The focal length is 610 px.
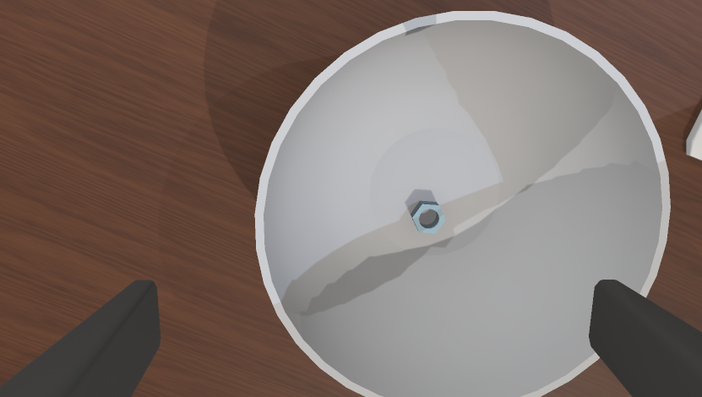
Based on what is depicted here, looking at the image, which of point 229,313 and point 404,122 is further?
point 229,313

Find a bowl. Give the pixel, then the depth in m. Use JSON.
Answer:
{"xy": [505, 190], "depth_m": 0.273}

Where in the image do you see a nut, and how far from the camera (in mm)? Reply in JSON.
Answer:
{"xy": [433, 225], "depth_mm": 271}

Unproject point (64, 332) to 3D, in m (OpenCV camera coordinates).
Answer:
(-0.132, 0.062, 0.282)

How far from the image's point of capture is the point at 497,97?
255 millimetres

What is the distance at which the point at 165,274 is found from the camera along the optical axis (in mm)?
278

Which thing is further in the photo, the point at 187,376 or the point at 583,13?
the point at 187,376

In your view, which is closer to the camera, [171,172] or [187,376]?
[171,172]

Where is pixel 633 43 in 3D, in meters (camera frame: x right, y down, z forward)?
(0.122, -0.067, 0.266)

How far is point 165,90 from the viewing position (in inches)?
10.25

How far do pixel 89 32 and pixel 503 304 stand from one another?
8.27 inches

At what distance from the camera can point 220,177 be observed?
0.270 m

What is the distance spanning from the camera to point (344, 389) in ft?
0.971

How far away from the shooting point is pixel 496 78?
24.7cm

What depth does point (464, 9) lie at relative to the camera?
10.22 inches

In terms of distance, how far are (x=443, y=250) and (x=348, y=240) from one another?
44mm

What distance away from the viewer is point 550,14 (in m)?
0.262

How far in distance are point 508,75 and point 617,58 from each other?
0.197 feet

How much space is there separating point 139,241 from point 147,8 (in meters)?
0.101
